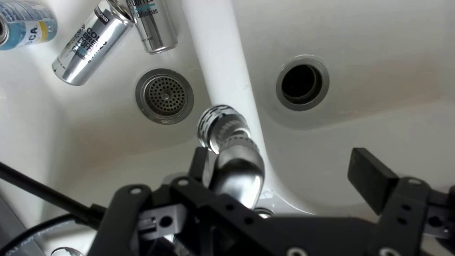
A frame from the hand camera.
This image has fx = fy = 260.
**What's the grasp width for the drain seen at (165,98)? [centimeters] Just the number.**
11.4

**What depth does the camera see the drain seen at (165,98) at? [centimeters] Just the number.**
52.5

